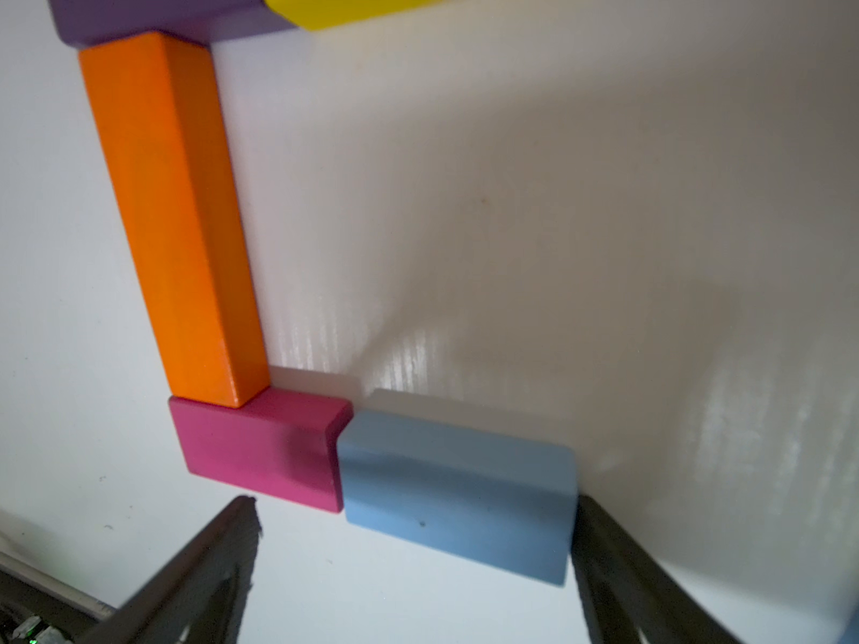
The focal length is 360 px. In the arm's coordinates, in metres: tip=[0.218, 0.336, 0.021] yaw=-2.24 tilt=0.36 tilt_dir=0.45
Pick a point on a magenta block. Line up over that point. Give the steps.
Magenta block: at (262, 446)
Spot straight below the gripper: (410, 521)
Offset right in the picture ≈ -0.047 m
Offset up in the picture ≈ 0.010 m
Picture right, in the arm's axes = (cos(yaw), sin(yaw)) = (cos(-2.24), sin(-2.24)) = (-0.620, -0.784)
Picture up, in the arm's axes = (-sin(yaw), cos(yaw)) = (0.784, -0.620)
Move = offset right × picture right + offset up × picture up = -0.047 × (-0.620, -0.784) + 0.010 × (0.784, -0.620) = (0.037, 0.031) m
Goal = tip + move = (0.218, 0.336) + (0.037, 0.031) = (0.255, 0.367) m
Distance to move = √(0.037² + 0.031²) = 0.048 m
Lined up already (within 0.02 m)? 0.048 ≥ 0.02, so no
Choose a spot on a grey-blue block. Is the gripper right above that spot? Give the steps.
Grey-blue block: at (470, 492)
Spot straight below the gripper: (410, 521)
Offset right in the picture ≈ 0.015 m
Offset up in the picture ≈ 0.012 m
Picture right, in the arm's axes = (cos(yaw), sin(yaw)) = (cos(-2.24), sin(-2.24)) = (-0.620, -0.784)
Picture up, in the arm's axes = (-sin(yaw), cos(yaw)) = (0.784, -0.620)
Move = offset right × picture right + offset up × picture up = 0.015 × (-0.620, -0.784) + 0.012 × (0.784, -0.620) = (0.000, -0.019) m
Goal = tip + move = (0.218, 0.336) + (0.000, -0.019) = (0.218, 0.317) m
Distance to move = √(0.000² + (-0.019)²) = 0.019 m
Lined up (within 0.02 m)? 0.019 < 0.02, so yes
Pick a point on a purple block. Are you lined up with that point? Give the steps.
Purple block: at (90, 21)
Spot straight below the gripper: (410, 521)
Offset right in the picture ≈ -0.076 m
Offset up in the picture ≈ 0.112 m
Picture right, in the arm's axes = (cos(yaw), sin(yaw)) = (cos(-2.24), sin(-2.24)) = (-0.620, -0.784)
Picture up, in the arm's axes = (-sin(yaw), cos(yaw)) = (0.784, -0.620)
Move = offset right × picture right + offset up × picture up = -0.076 × (-0.620, -0.784) + 0.112 × (0.784, -0.620) = (0.135, -0.010) m
Goal = tip + move = (0.218, 0.336) + (0.135, -0.010) = (0.353, 0.326) m
Distance to move = √(0.135² + (-0.010)²) = 0.135 m
Lined up (within 0.02 m)? 0.135 ≥ 0.02, so no
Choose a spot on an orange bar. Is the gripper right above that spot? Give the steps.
Orange bar: at (151, 83)
Spot straight below the gripper: (410, 521)
Offset right in the picture ≈ -0.062 m
Offset up in the picture ≈ 0.100 m
Picture right, in the arm's axes = (cos(yaw), sin(yaw)) = (cos(-2.24), sin(-2.24)) = (-0.620, -0.784)
Picture up, in the arm's axes = (-sin(yaw), cos(yaw)) = (0.784, -0.620)
Move = offset right × picture right + offset up × picture up = -0.062 × (-0.620, -0.784) + 0.100 × (0.784, -0.620) = (0.117, -0.013) m
Goal = tip + move = (0.218, 0.336) + (0.117, -0.013) = (0.335, 0.323) m
Distance to move = √(0.117² + (-0.013)²) = 0.118 m
Lined up (within 0.02 m)? 0.118 ≥ 0.02, so no
